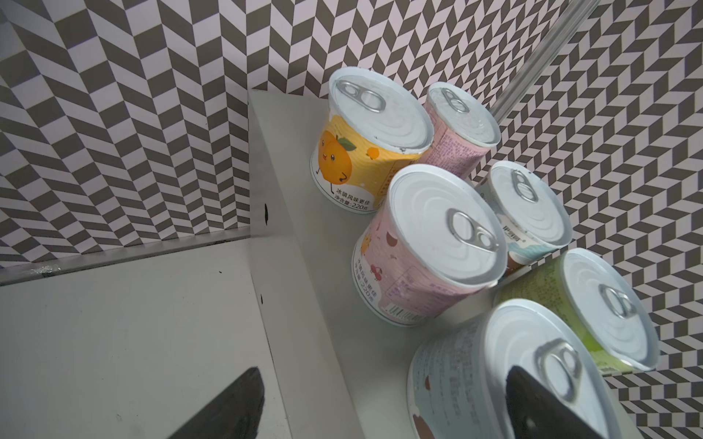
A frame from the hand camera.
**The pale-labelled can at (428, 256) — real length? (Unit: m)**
roughly 0.093 metres

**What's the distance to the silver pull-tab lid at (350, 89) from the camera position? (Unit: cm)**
roughly 15.5 centimetres

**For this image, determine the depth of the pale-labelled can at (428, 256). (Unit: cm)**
roughly 11.3 centimetres

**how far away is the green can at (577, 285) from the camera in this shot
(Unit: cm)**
roughly 15.6 centimetres

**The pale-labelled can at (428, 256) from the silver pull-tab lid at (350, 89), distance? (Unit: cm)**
roughly 11.3 centimetres

